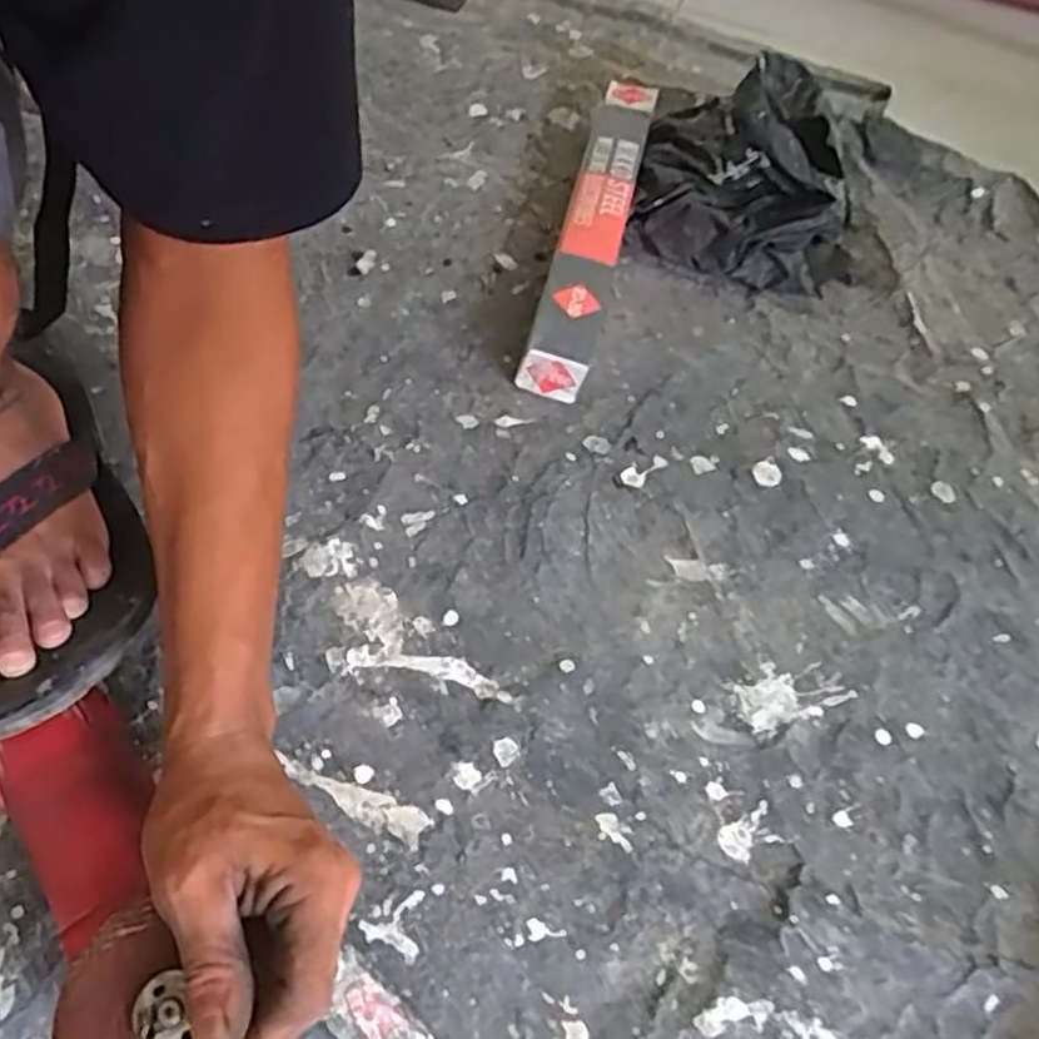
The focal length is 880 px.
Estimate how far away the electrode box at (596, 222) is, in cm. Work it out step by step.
Opposite edges: (638, 83), (543, 397)
Actual size ≈ 25.8 cm
Size in pixels = √((638 - 543)² + (397 - 83)²) = 328 px
Distance from the camera = focal length × actual size / size in pixels = 880 × 25.8 / 328 = 69.2 cm
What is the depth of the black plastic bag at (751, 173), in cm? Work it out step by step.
Opposite edges: (766, 51), (766, 290)
Actual size ≈ 18.6 cm
Size in pixels = 290 - 51 = 239 px
Distance from the camera = focal length × actual size / size in pixels = 880 × 18.6 / 239 = 68.5 cm
